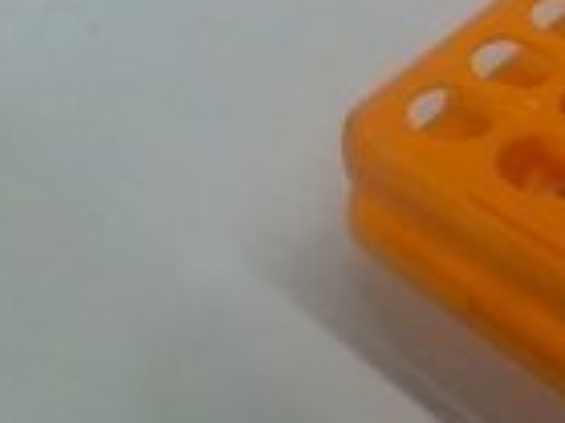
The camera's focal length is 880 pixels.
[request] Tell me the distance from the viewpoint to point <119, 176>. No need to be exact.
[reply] It's roughly 10 in from the lens.
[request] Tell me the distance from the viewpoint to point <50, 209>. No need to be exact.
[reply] It's roughly 9 in from the lens.
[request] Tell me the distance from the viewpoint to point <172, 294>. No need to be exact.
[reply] It's roughly 9 in from the lens.
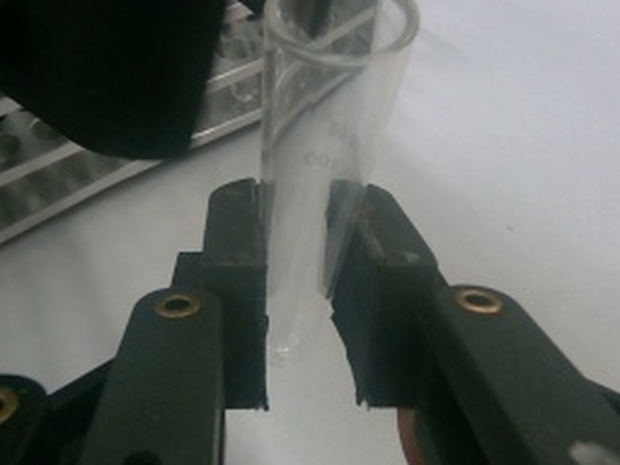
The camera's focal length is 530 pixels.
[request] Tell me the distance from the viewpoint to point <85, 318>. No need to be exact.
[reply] It's roughly 8 in from the lens.
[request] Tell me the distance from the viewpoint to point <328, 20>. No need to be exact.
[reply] It's roughly 3 in from the lens.
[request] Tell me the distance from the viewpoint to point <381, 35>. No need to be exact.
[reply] It's roughly 3 in from the lens.
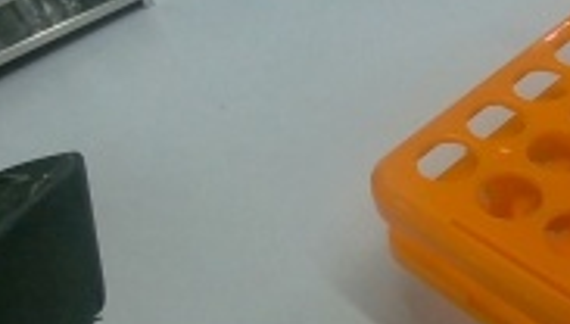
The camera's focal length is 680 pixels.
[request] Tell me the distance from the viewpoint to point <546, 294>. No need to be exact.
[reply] It's roughly 6 in from the lens.
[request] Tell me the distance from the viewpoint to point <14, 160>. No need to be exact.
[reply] It's roughly 13 in from the lens.
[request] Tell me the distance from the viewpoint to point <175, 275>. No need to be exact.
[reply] It's roughly 10 in from the lens.
